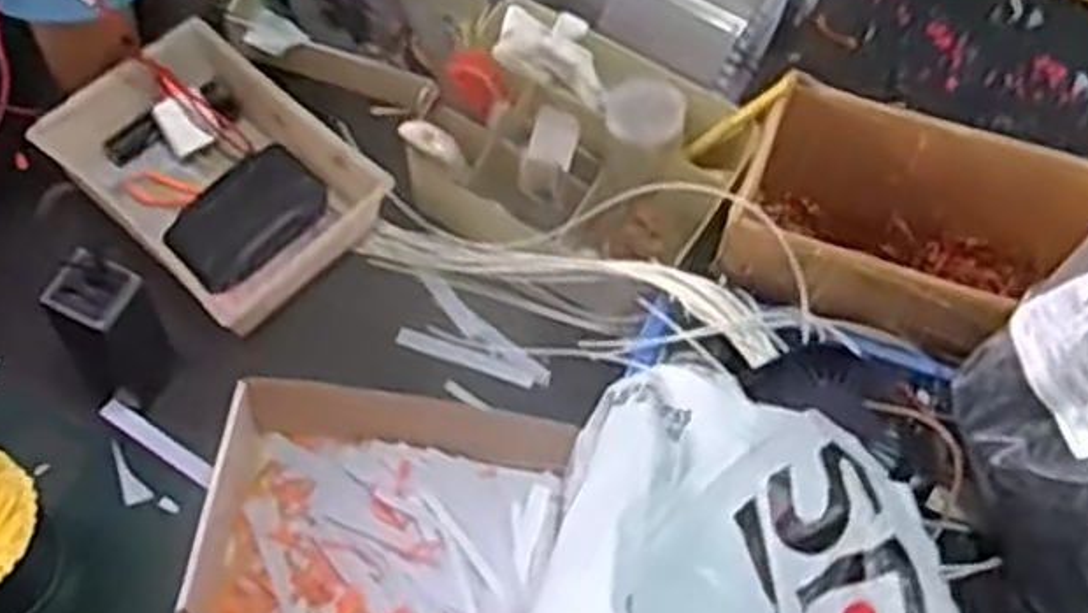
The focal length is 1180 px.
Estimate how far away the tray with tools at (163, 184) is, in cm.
93.3
